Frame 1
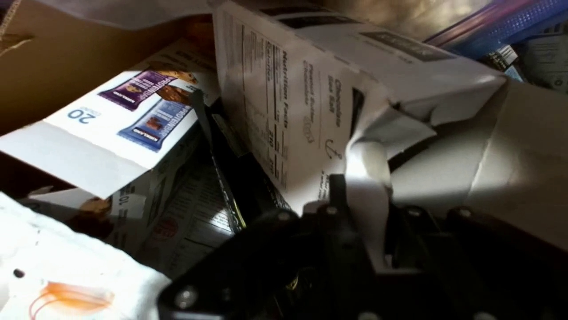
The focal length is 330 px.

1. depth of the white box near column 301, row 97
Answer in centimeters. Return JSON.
{"estimate_cm": 18.9}
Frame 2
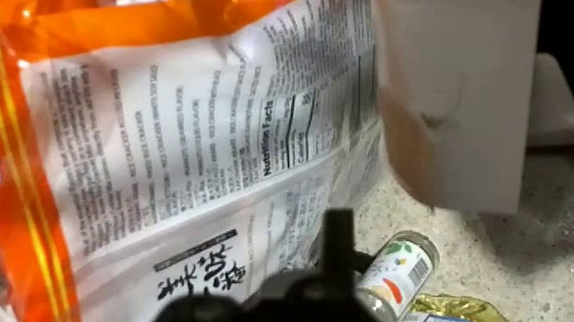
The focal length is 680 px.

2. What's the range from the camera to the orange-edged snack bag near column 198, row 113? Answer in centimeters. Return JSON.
{"estimate_cm": 31.7}
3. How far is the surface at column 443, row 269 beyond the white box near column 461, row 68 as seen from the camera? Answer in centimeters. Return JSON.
{"estimate_cm": 44.3}
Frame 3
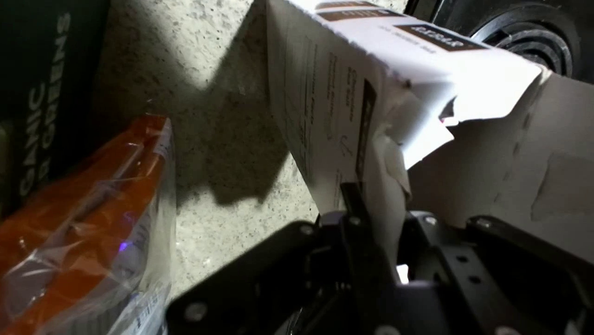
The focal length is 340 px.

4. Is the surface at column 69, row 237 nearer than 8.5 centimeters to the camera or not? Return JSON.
{"estimate": false}
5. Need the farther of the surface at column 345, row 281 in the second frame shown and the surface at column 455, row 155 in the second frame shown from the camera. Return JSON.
{"estimate": "surface at column 455, row 155 in the second frame shown"}
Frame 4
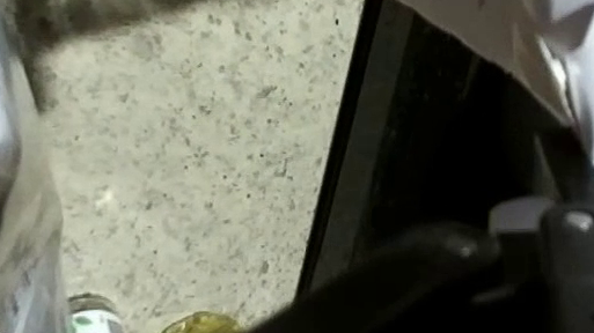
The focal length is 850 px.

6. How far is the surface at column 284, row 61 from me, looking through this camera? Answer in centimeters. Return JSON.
{"estimate_cm": 50.8}
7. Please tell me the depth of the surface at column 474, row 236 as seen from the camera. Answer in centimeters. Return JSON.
{"estimate_cm": 12.2}
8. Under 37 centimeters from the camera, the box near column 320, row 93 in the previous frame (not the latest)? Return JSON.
{"estimate": true}
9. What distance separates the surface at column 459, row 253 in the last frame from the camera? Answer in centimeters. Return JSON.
{"estimate_cm": 11.7}
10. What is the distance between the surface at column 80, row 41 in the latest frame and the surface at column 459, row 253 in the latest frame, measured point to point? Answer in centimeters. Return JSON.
{"estimate_cm": 37.1}
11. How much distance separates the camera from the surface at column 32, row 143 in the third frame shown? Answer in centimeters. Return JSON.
{"estimate_cm": 22.7}
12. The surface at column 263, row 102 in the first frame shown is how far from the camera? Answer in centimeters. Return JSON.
{"estimate_cm": 23.5}
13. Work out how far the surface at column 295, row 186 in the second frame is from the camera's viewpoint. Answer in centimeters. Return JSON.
{"estimate_cm": 39.0}
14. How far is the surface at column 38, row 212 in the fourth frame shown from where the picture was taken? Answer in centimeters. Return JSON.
{"estimate_cm": 30.2}
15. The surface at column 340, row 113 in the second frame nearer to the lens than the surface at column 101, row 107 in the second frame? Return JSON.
{"estimate": false}
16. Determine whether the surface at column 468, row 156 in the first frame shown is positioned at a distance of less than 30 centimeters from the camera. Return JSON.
{"estimate": true}
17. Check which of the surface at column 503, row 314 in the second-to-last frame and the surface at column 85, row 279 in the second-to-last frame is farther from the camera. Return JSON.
{"estimate": "surface at column 85, row 279 in the second-to-last frame"}
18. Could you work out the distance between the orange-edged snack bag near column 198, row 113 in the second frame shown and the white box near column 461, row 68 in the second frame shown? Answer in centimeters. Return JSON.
{"estimate_cm": 18.4}
